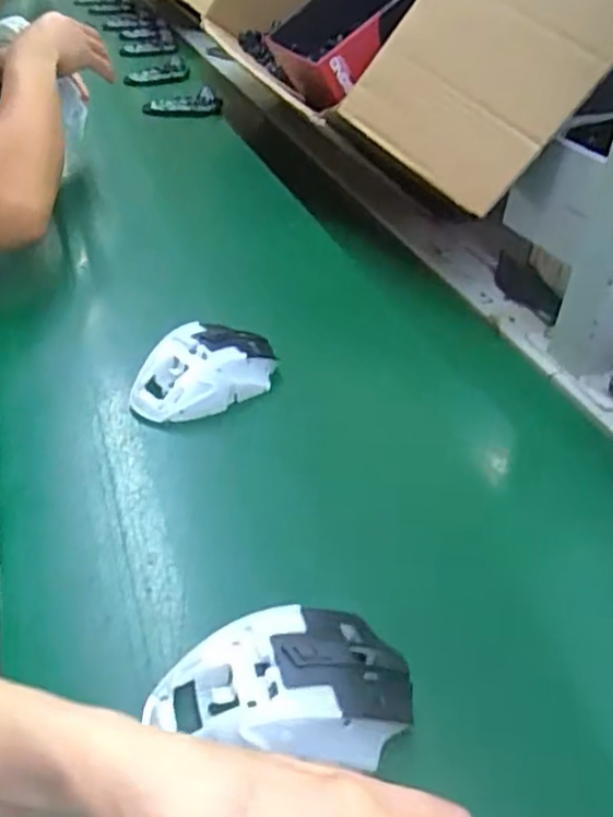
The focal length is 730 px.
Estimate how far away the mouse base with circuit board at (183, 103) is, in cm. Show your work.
Edge pixels: (144, 113), (221, 99)
Real size ≈ 11.9 cm
Size in pixels = √((221 - 144)² + (113 - 99)²) = 78 px
Depth = focal length × real size / size in pixels = 730 × 11.9 / 78 = 111.4 cm
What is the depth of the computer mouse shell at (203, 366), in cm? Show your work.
Edge pixels: (128, 400), (274, 351)
Real size ≈ 11.1 cm
Size in pixels = √((274 - 128)² + (400 - 351)²) = 154 px
Depth = focal length × real size / size in pixels = 730 × 11.1 / 154 = 52.6 cm
